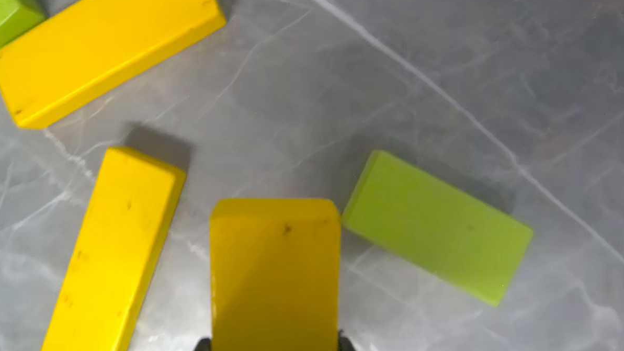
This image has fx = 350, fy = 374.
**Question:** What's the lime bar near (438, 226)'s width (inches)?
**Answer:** Roughly 1.2in

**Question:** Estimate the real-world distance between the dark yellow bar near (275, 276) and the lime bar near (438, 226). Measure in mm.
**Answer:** Roughly 80mm

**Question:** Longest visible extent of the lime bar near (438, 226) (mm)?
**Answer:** Roughly 62mm

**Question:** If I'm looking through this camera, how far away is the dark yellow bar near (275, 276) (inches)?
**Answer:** Roughly 3.0in

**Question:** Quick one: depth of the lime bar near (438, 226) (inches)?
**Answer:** Roughly 5.0in

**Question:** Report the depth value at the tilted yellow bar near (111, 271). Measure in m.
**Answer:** Roughly 0.137m

